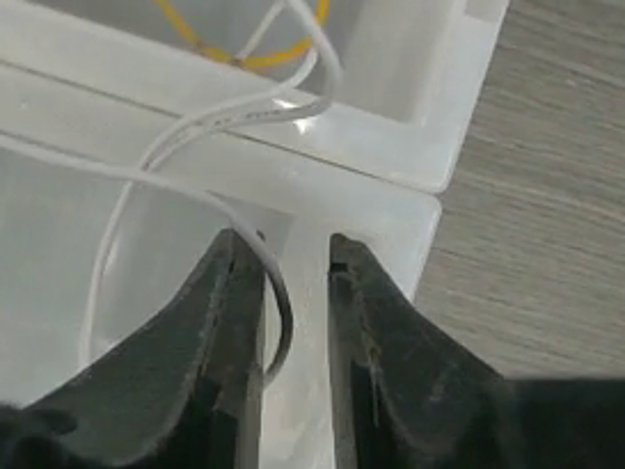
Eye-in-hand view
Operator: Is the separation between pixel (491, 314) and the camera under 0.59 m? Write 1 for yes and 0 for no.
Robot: 1
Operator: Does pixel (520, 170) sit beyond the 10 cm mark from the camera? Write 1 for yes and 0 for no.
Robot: 1
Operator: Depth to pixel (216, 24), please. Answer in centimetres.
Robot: 22.2 cm from the camera.
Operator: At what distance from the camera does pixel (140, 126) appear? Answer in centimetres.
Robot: 14.8 cm or so.
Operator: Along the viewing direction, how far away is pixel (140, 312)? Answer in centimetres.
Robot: Looks like 23.4 cm.
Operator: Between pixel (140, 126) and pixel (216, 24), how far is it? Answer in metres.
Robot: They're about 0.082 m apart.
